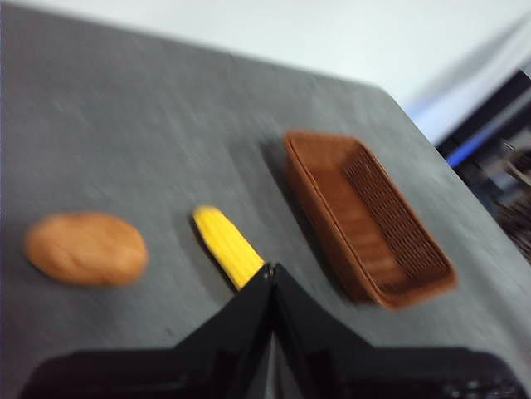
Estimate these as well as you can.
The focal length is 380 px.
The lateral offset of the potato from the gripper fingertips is 14.9 centimetres to the left.
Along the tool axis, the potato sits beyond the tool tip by 15.7 centimetres.
